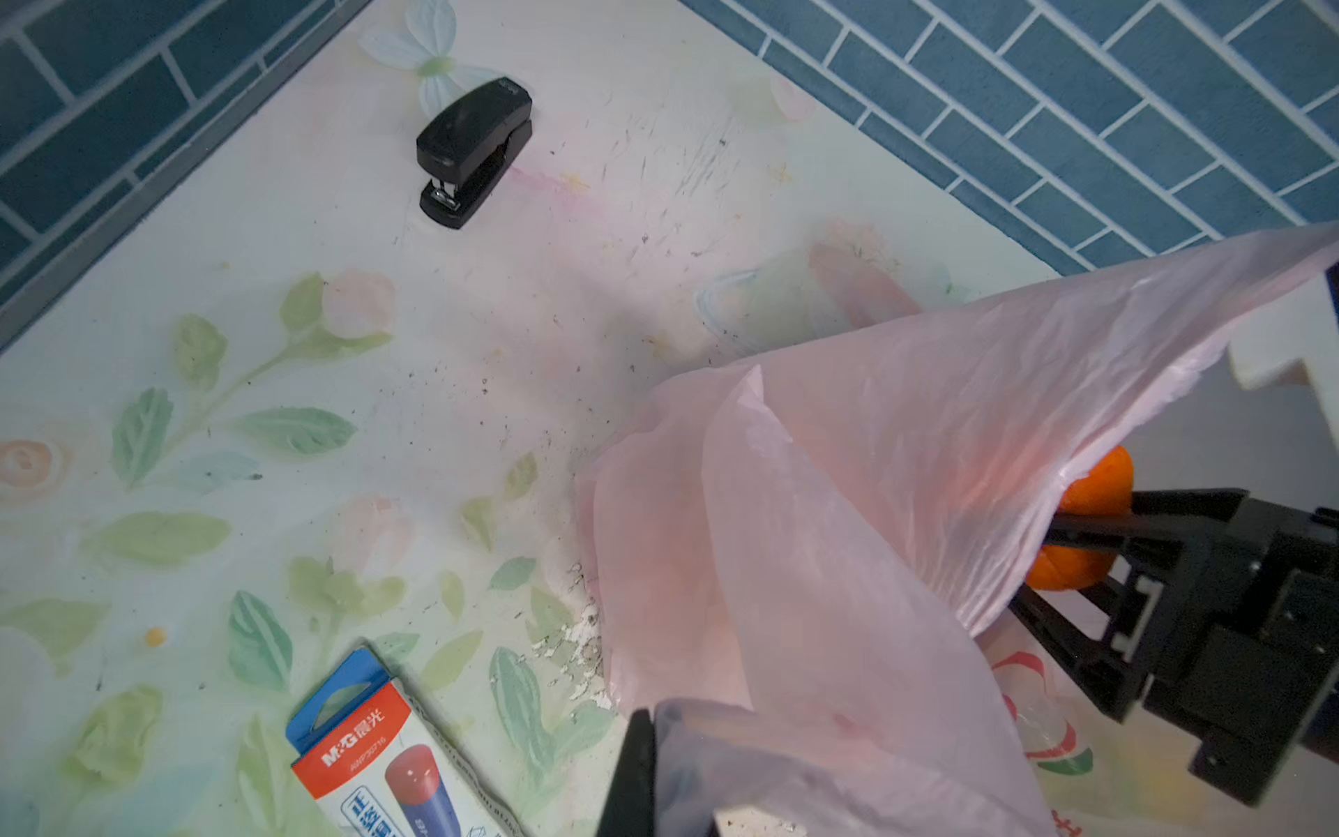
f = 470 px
**How long is the black stapler, as best you can tell?
(A) 6.2 cm (B) 10.5 cm (C) 3.7 cm**
B

